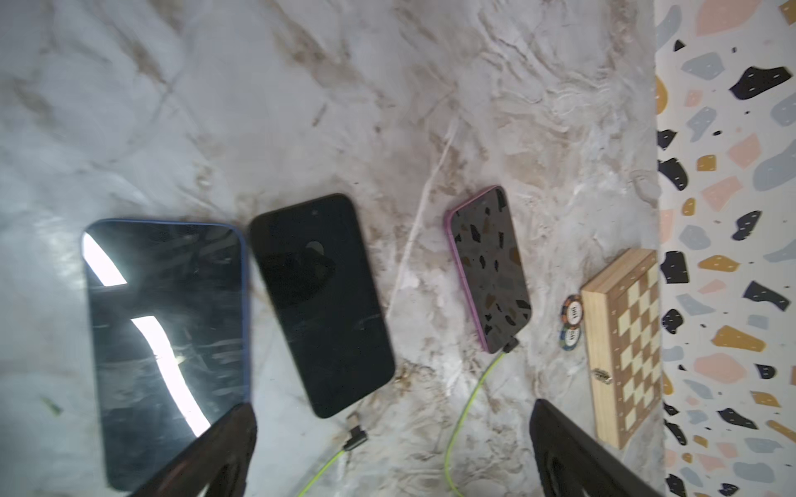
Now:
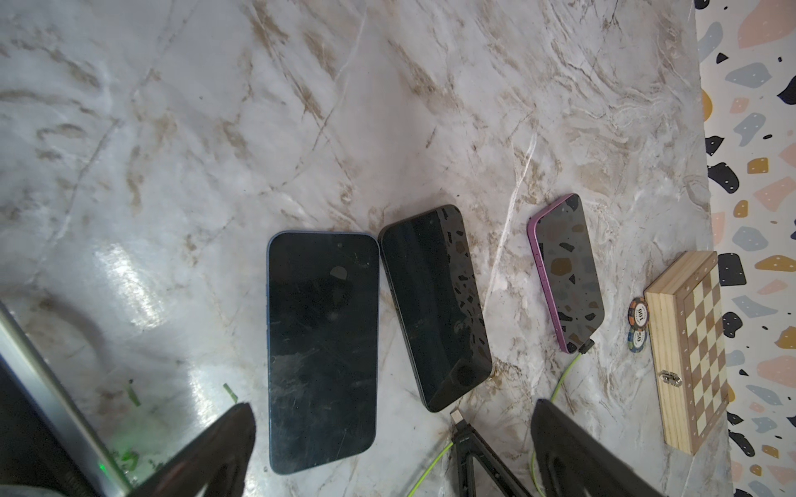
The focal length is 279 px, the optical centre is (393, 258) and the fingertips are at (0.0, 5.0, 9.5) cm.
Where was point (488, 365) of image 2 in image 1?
[391, 367]
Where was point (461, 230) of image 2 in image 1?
[355, 223]
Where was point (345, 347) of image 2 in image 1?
[202, 352]
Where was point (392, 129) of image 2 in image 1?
[266, 102]
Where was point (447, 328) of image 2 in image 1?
[339, 329]
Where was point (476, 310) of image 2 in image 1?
[375, 310]
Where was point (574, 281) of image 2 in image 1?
[497, 279]
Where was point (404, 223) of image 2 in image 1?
[279, 214]
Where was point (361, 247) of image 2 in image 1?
[219, 240]
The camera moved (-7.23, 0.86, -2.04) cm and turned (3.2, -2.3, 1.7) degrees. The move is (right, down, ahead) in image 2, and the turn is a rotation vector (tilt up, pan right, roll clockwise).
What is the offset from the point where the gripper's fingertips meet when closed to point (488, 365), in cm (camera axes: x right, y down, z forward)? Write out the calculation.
In image 1: (391, 367)
Lens distortion: small
Without the rotation = (391, 367) rotated by (-3.2, 2.3, -1.7) degrees = (406, 385)
Parallax in x = 406 - 488 = -82 px
Pixels from centre = 406 - 393 = 13 px
Depth = (focal length * move right - pixels from centre * move ahead) / parallax = (279 * (-7.23) - 13 * (-2.04)) / (-82) = (-2017.17 - (-26.52)) / (-82) = -1990.65 / (-82) = 24.3 cm
Right of the camera ≈ 8.3 cm
Down from the camera ≈ 8.7 cm
Offset = (right, down, depth) - fingertips = (8.3, 8.7, 24.3) - (0.0, 5.0, 9.5) = (8.3, 3.7, 14.8) cm
Between the fingers? no
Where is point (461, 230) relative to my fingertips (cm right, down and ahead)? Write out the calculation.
In image 1: (355, 223)
Lens distortion: small
Without the rotation = (355, 223) rotated by (-3.2, 2.3, -1.7) degrees = (366, 240)
Parallax in x = 366 - 461 = -95 px
Pixels from centre = 366 - 393 = -27 px
Depth = (focal length * move right - pixels from centre * move ahead) / parallax = (279 * (-7.23) - (-27) * (-2.04)) / (-95) = (-2017.17 - 55.08) / (-95) = -2072.25 / (-95) = 21.8 cm
Right of the camera = (x - centre x) * depth / focal length = (461 - 393) * 21.8 / 279 = 5.3 cm
Down from the camera = (y - centre y) * depth / focal length = (230 - 258) * 21.8 / 279 = -2.2 cm
Offset = (right, down, depth) - fingertips = (5.3, -2.2, 21.8) - (0.0, 5.0, 9.5) = (5.3, -7.2, 12.3) cm
Between the fingers? no
